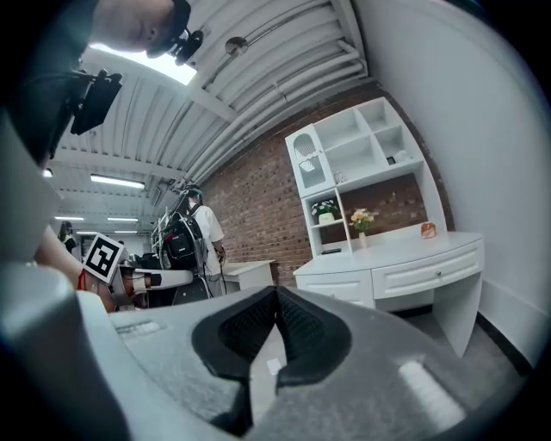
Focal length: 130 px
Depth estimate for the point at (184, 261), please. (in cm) approx. 77.6 cm
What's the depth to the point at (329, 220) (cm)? approx. 97.4 cm
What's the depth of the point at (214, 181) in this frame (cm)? approx. 236.3 cm
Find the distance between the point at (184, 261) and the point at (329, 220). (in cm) approx. 110.9 cm
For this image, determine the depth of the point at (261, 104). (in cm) approx. 124.8 cm
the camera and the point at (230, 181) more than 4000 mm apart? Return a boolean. false
